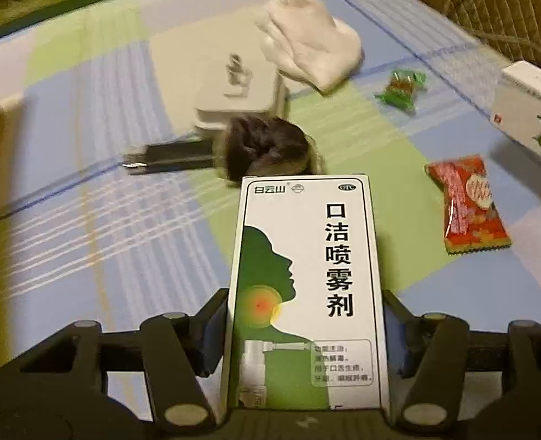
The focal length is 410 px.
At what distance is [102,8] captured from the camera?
18.10 inches

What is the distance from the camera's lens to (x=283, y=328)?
0.134 m

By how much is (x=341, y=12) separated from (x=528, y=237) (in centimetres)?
30.0

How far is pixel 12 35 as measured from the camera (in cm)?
45.8

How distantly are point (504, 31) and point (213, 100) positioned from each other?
0.724 m

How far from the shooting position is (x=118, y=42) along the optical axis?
1.292ft

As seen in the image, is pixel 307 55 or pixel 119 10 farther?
pixel 119 10

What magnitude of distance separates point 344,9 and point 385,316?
370mm

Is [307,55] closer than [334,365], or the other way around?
[334,365]

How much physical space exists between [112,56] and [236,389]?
36.9 centimetres

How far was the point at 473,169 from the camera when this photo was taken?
23.1cm

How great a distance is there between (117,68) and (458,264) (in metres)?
0.345

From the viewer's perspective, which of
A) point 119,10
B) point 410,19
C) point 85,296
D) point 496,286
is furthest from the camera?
point 119,10

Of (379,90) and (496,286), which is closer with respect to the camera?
(496,286)

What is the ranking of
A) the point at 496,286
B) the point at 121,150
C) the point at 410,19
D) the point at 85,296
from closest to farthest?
the point at 496,286
the point at 85,296
the point at 121,150
the point at 410,19

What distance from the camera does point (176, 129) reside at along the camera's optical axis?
300mm

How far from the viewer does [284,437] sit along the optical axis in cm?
5.8

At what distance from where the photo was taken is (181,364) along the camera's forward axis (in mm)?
81

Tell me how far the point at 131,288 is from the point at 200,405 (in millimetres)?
172

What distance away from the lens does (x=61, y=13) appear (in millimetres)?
465

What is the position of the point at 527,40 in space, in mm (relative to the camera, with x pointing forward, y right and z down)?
(628, 500, -349)

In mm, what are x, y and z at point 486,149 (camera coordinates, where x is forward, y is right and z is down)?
(262, 155, -50)

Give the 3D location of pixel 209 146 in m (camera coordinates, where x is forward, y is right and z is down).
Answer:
(0.276, -0.042, -0.050)
